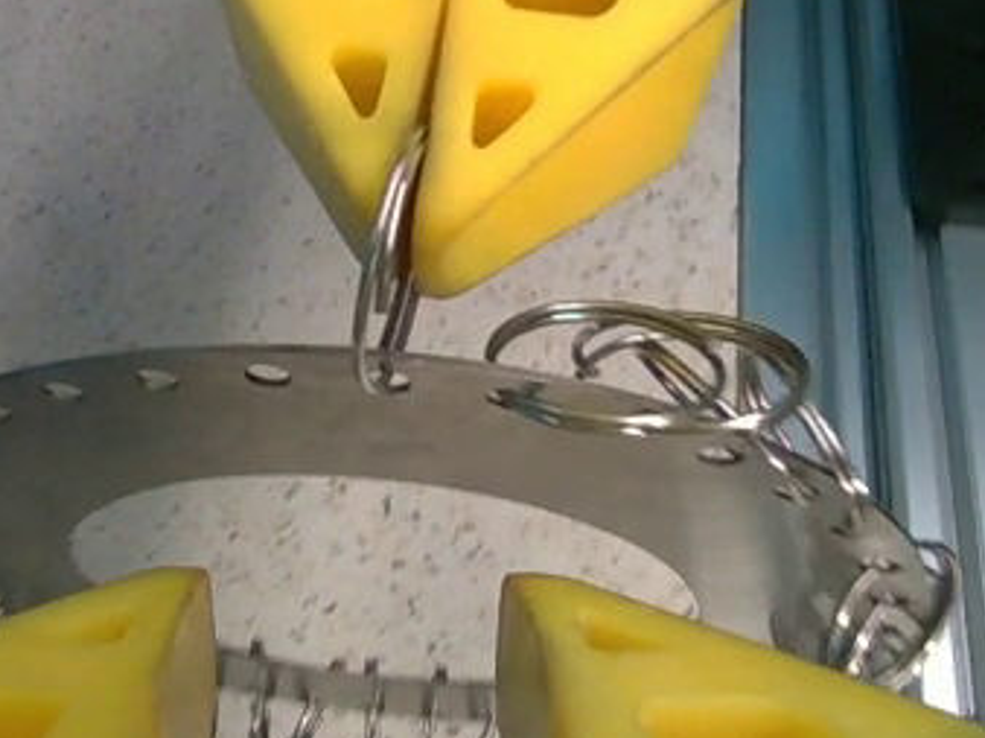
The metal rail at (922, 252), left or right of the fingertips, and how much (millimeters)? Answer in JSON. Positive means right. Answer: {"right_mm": 186}
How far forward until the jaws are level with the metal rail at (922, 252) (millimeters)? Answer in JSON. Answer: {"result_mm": 261}
